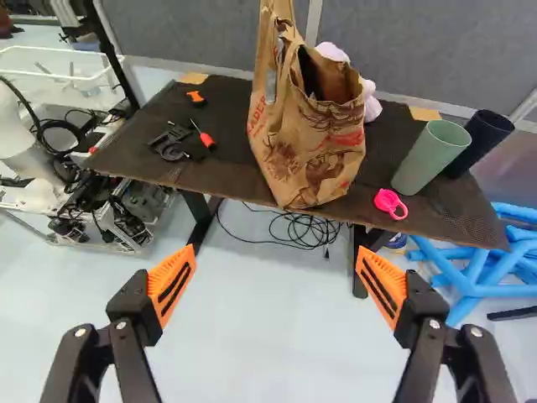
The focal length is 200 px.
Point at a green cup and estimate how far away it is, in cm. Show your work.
Pixel: (433, 158)
Opposite edges: (414, 143), (441, 171)
Size in the image = √((441 − 414)² + (171 − 143)²) = 39 px
Physical size ≈ 8.4 cm
Distance from the camera = focal length × physical size ÷ size in the image = 200 × 8.4 ÷ 39 = 43.1 cm
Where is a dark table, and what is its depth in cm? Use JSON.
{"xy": [213, 175], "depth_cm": 53.5}
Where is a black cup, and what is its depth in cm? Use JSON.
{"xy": [483, 142], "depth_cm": 47.1}
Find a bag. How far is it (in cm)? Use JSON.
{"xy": [310, 155], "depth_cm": 40.4}
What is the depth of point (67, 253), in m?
1.01
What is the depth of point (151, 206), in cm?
100.0
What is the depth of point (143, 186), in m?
0.91
